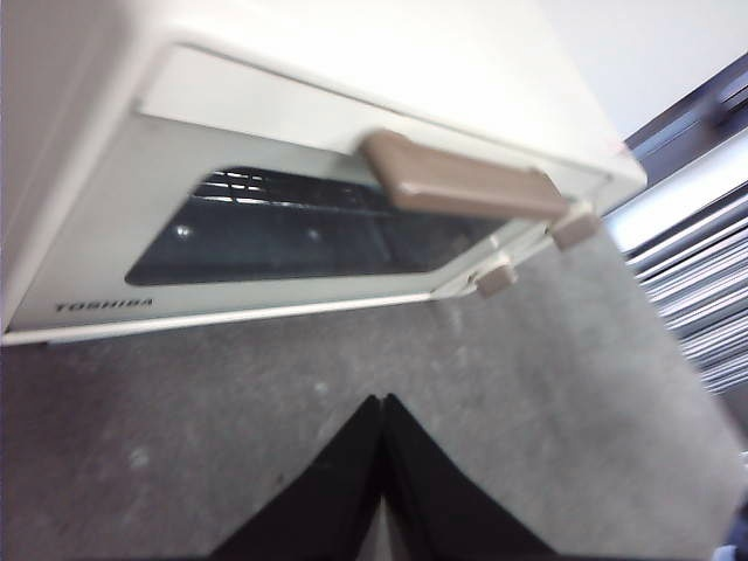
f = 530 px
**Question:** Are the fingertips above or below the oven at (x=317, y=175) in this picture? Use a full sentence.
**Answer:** The fingertips appear below the oven at (x=317, y=175) in the picture.

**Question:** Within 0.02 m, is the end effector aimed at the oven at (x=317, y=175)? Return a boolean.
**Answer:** false

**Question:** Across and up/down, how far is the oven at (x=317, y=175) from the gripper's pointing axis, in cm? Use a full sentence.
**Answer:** Aligning the claw with the oven at (x=317, y=175) in the tool frame takes 2.6 cm left and 3.8 cm up.

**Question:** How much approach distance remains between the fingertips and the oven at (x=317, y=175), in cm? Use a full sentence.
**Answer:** The oven at (x=317, y=175) lies ahead of the gripper tips, along the gripper axis, by 9.8 cm.

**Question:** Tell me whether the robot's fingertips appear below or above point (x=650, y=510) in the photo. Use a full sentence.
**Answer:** The robot's fingertips appear above point (x=650, y=510) in the photo.

